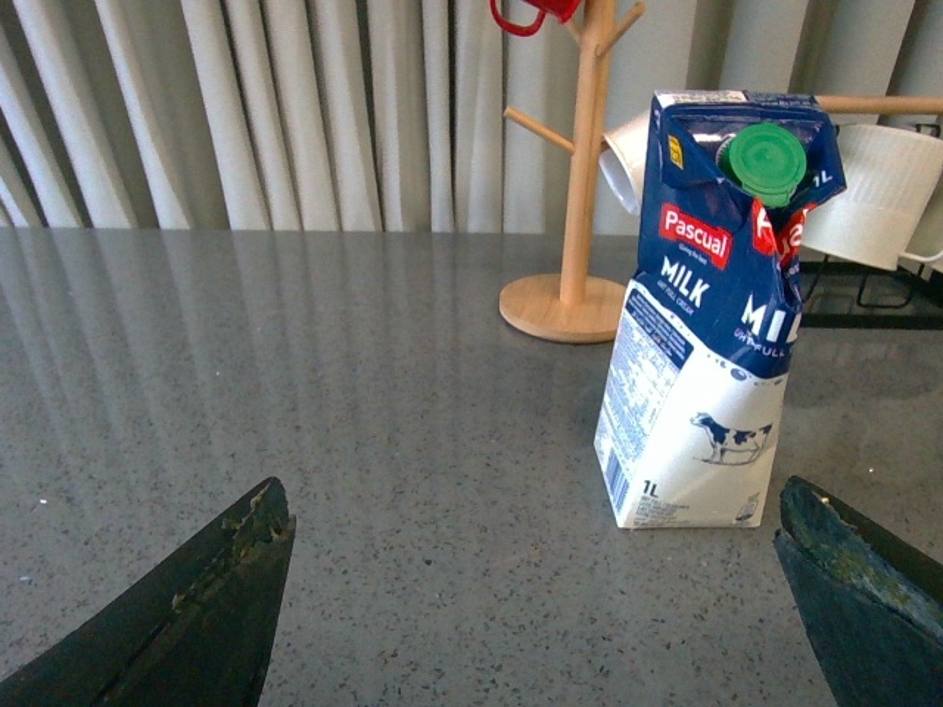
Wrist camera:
Question: Is the claim 'the green screw cap @ column 763, row 158 is not on the left side of the photo' correct?
Answer: yes

Question: If someone accidentally deleted half the image and the green screw cap @ column 763, row 158 vanished, which half went, right or left?
Answer: right

